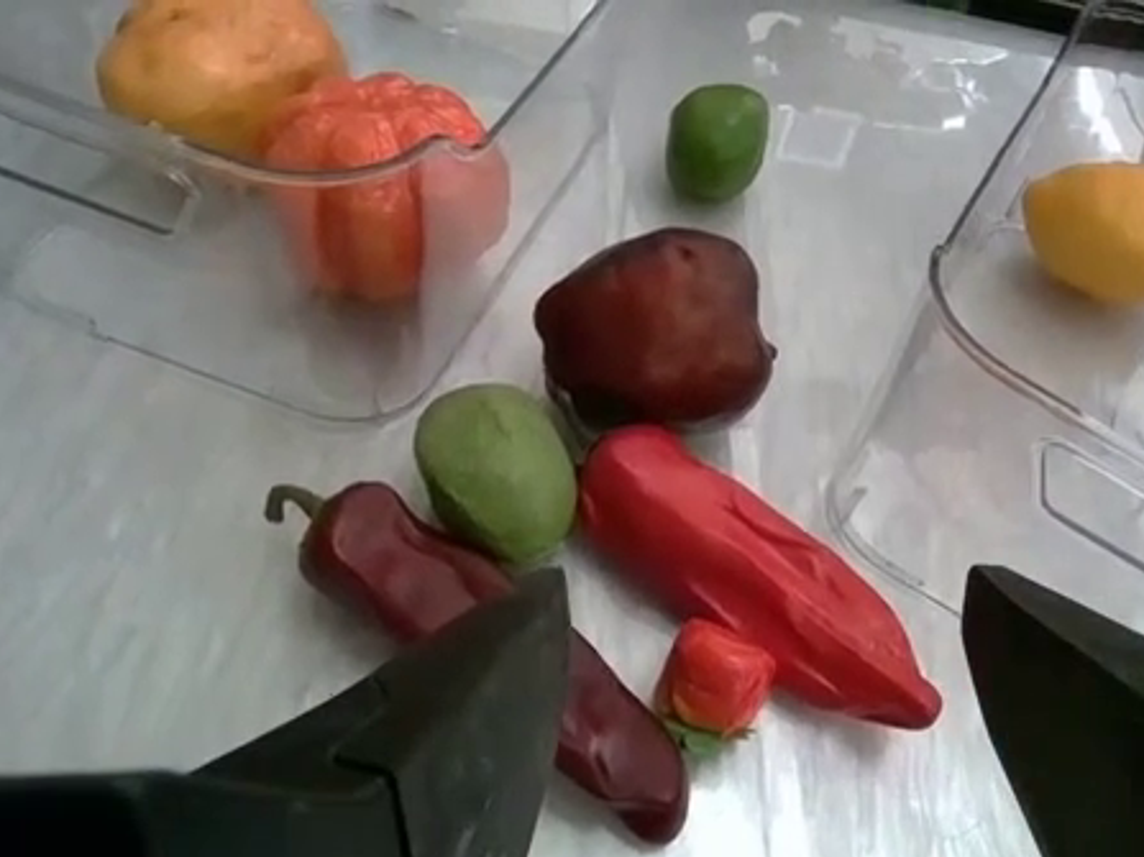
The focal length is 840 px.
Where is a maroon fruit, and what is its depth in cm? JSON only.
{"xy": [659, 326], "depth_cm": 24.7}
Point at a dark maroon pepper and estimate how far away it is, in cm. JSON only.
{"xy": [395, 569], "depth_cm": 21.1}
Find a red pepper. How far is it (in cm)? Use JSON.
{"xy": [743, 576], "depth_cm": 23.9}
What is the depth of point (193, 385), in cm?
26.5
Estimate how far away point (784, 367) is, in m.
0.324
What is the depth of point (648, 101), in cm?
40.6
